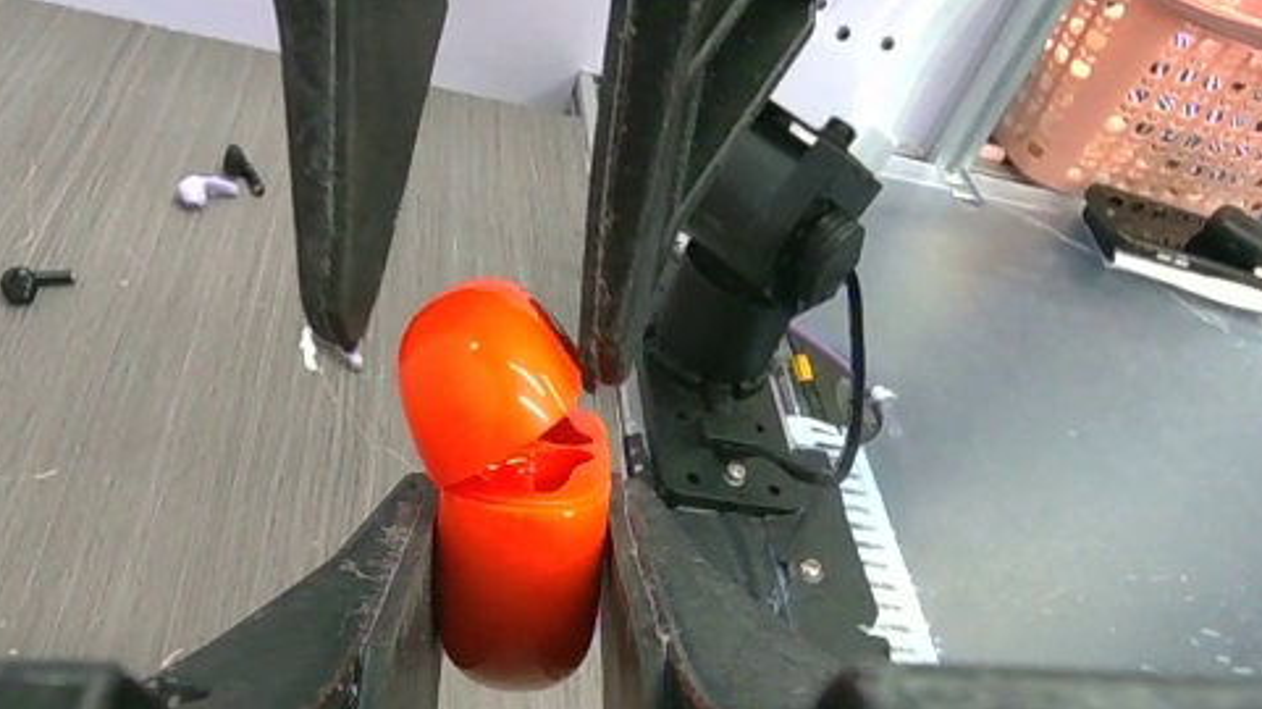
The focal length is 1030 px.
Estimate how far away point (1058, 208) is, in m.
0.795
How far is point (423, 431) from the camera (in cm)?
12.0
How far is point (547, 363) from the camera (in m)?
0.121
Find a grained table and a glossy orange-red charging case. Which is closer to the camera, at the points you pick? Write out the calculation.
Grained table: pixel (3, 508), depth ≈ 37.7 cm
Glossy orange-red charging case: pixel (507, 494), depth ≈ 11.7 cm
Comparison: 11.7 < 37.7
Closer: glossy orange-red charging case
